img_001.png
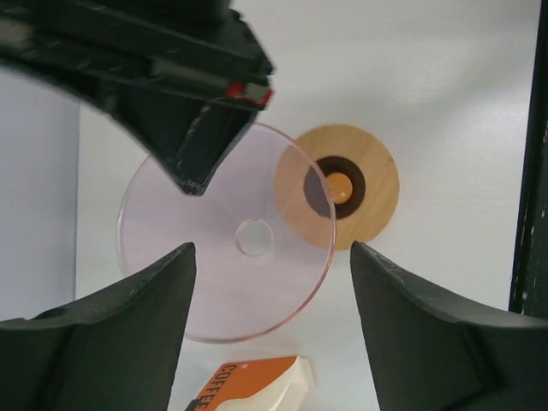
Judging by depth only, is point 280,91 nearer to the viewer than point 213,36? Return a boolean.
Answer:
false
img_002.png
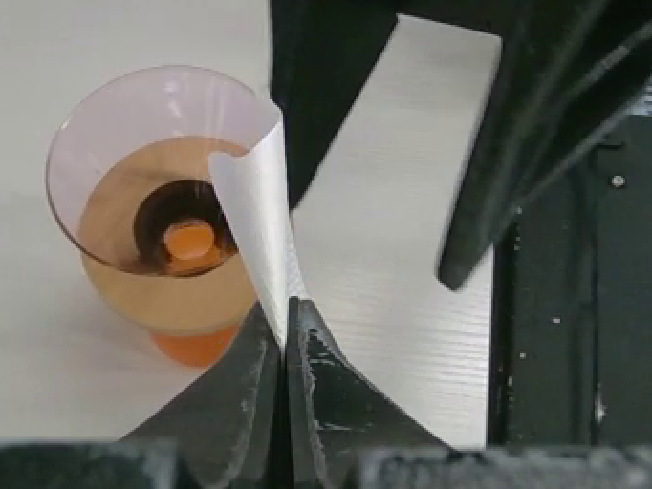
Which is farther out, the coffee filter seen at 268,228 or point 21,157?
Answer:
point 21,157
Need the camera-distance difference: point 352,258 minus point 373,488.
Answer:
529 mm
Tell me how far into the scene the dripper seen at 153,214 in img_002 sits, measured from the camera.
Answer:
423 mm
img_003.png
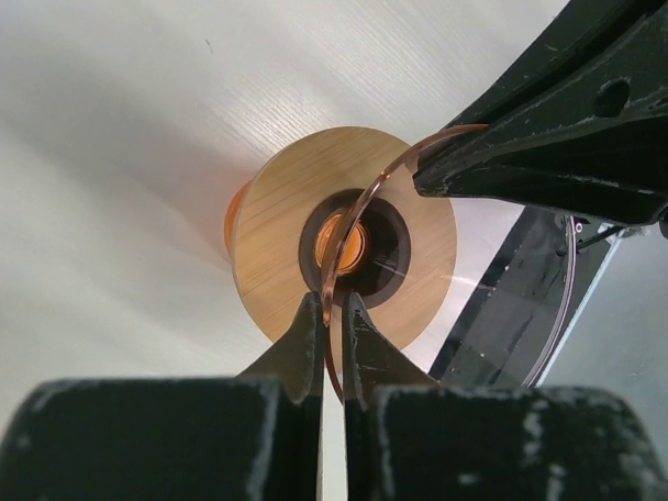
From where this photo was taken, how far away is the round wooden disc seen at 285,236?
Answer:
195 mm
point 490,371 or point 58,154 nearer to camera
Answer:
point 58,154
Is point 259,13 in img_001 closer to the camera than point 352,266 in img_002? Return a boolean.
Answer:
true
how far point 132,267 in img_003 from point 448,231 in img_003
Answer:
215 mm
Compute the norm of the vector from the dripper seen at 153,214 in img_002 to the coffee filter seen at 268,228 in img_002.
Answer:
300 mm
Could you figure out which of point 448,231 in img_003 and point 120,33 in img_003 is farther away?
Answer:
point 120,33 in img_003
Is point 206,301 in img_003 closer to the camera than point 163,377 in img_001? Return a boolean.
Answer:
false
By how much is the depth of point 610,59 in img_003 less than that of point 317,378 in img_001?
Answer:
379 mm
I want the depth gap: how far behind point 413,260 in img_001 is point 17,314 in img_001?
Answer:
132 mm
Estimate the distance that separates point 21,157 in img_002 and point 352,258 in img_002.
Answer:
278 mm
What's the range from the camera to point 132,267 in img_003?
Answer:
300 mm
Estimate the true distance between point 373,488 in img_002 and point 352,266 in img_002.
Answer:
527 mm
